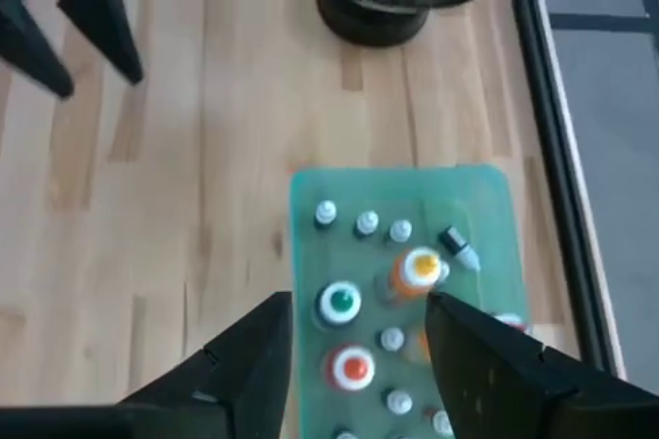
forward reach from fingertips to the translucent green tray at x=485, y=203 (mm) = 329
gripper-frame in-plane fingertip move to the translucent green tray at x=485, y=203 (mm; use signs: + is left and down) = -145, 62
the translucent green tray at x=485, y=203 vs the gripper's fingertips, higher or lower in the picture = higher
